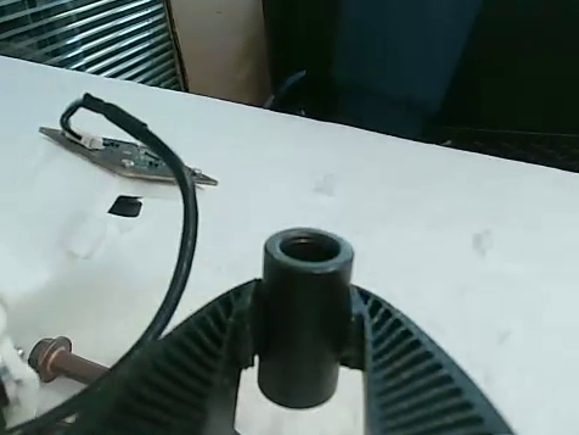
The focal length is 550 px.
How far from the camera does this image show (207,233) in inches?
13.23

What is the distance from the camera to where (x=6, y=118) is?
18.84 inches

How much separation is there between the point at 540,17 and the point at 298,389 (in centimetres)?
61.9

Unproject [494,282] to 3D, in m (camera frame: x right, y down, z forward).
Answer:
(0.113, 0.036, 0.298)

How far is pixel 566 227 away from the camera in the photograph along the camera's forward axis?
0.338 metres

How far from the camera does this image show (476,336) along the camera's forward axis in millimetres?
267

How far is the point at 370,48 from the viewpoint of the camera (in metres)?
0.587

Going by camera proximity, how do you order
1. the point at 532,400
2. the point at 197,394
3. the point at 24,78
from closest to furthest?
the point at 197,394, the point at 532,400, the point at 24,78

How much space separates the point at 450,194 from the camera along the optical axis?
36.7cm

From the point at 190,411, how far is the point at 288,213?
26.1cm

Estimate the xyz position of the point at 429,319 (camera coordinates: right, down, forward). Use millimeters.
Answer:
(71, 52, 275)

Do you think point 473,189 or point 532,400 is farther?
point 473,189

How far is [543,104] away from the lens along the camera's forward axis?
68.0 cm

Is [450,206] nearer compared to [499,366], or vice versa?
[499,366]

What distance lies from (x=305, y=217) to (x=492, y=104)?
439 mm

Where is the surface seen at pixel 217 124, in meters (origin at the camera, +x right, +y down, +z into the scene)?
(-0.059, -0.076, 0.454)

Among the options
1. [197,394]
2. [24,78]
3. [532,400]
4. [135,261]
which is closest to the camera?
[197,394]

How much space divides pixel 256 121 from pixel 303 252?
344 millimetres

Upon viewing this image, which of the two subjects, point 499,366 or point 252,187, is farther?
point 252,187

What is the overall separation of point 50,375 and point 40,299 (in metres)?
0.061

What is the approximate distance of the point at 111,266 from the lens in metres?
0.313

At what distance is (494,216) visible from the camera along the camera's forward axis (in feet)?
1.140
